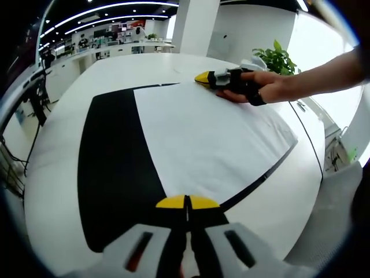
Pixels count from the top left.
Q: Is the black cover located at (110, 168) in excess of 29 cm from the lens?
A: No
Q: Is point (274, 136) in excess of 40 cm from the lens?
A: No
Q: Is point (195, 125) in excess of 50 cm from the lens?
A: No
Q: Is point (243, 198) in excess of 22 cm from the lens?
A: No
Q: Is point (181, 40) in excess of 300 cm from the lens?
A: No
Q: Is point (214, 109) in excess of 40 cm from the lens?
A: No
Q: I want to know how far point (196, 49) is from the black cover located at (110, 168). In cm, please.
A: 307.4 cm
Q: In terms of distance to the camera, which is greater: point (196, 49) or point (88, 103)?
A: Point (196, 49)
